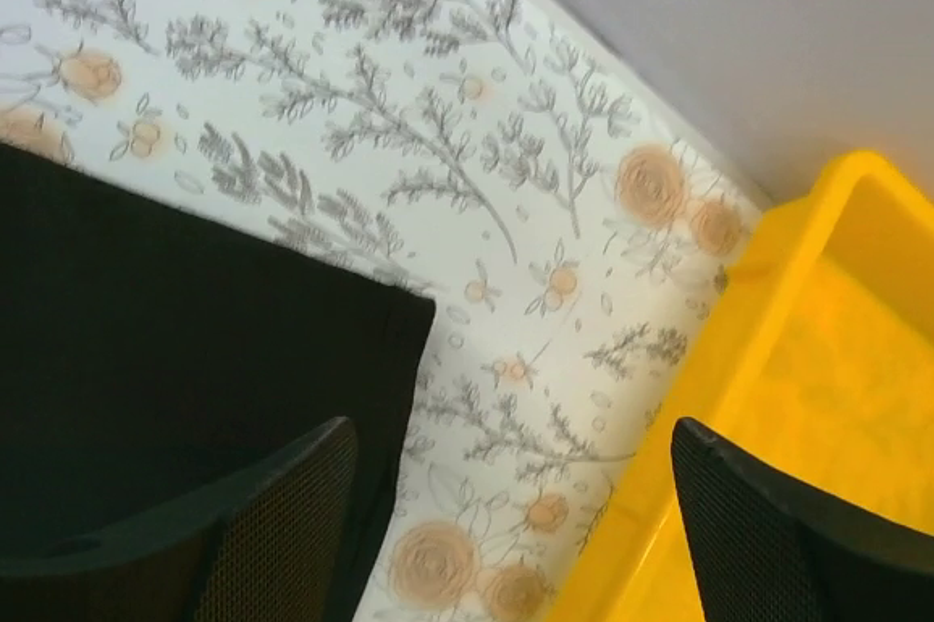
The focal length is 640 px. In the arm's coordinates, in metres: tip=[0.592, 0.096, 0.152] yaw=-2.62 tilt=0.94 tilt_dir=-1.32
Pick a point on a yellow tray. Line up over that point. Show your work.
Yellow tray: pixel (863, 353)
Spot straight below the gripper: (413, 401)
Error right in the image ≈ 0.248 m
Error up in the image ≈ 0.022 m
Image right, in the arm's axes = (cos(yaw), sin(yaw)) = (cos(-2.62), sin(-2.62)) = (-0.867, -0.498)
Image up, in the arm's axes = (-sin(yaw), cos(yaw)) = (0.498, -0.867)
Move = error right × image right + error up × image up = 0.248 × (-0.867, -0.498) + 0.022 × (0.498, -0.867) = (-0.204, -0.143) m
New position = tip + move = (0.592, 0.096) + (-0.204, -0.143) = (0.388, -0.047) m
Length of the move = √((-0.204)² + (-0.143)²) = 0.249 m
Lined up before the move (within 0.02 m)? 0.249 ≥ 0.02, so no
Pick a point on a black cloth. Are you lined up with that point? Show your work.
Black cloth: pixel (173, 344)
Spot straight below the gripper: (413, 401)
Error right in the image ≈ -0.092 m
Error up in the image ≈ 0.023 m
Image right, in the arm's axes = (cos(yaw), sin(yaw)) = (cos(-2.62), sin(-2.62)) = (-0.867, -0.498)
Image up, in the arm's axes = (-sin(yaw), cos(yaw)) = (0.498, -0.867)
Move = error right × image right + error up × image up = -0.092 × (-0.867, -0.498) + 0.023 × (0.498, -0.867) = (0.091, 0.026) m
New position = tip + move = (0.592, 0.096) + (0.091, 0.026) = (0.683, 0.122) m
Length of the move = √(0.091² + 0.026²) = 0.095 m
Lined up (within 0.02 m)? 0.095 ≥ 0.02, so no
